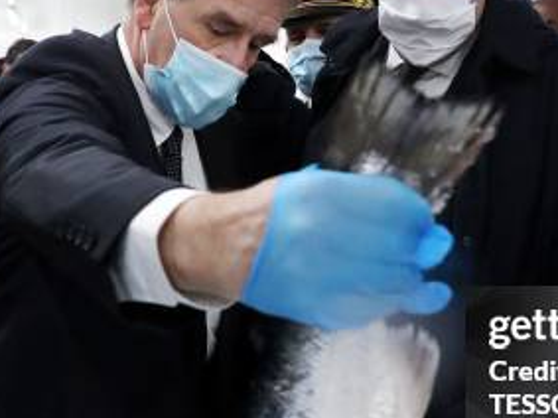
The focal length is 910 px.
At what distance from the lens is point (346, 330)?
701 millimetres

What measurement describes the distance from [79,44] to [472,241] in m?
0.63

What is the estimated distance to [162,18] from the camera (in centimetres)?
136

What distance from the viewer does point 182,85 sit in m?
1.34

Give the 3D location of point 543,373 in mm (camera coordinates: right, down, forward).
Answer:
(370, 231, 1248)

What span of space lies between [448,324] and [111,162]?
1.74ft

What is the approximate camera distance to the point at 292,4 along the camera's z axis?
1.39 m

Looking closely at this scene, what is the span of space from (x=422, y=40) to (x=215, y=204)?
1015mm

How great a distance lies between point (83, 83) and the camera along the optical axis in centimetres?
117

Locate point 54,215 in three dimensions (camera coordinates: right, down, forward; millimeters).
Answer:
(-182, 6, 760)

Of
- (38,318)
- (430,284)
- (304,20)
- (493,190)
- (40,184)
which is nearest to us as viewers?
(430,284)

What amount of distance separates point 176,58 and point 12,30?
16580mm

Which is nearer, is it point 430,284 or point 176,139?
point 430,284

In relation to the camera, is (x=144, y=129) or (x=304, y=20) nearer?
(x=144, y=129)

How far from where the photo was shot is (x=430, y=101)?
684mm

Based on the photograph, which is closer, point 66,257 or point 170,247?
point 170,247

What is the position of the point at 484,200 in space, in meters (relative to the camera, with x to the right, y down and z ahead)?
(0.32, -0.01, 1.40)

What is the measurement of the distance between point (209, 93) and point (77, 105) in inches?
11.6

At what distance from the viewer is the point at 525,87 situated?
1458 millimetres

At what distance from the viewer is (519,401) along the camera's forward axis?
1.21 m

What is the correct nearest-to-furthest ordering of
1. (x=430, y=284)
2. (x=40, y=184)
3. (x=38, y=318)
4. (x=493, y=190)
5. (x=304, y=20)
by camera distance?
1. (x=430, y=284)
2. (x=40, y=184)
3. (x=38, y=318)
4. (x=493, y=190)
5. (x=304, y=20)

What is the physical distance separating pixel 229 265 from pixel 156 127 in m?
0.80

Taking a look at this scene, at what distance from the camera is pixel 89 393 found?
3.77ft
